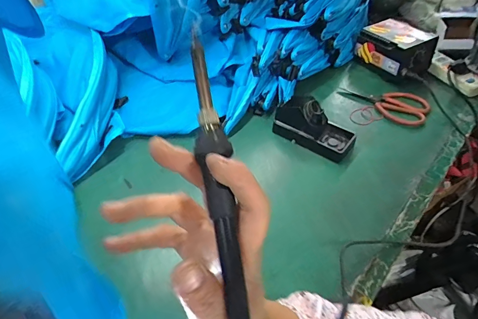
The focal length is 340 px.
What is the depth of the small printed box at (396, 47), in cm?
78.4
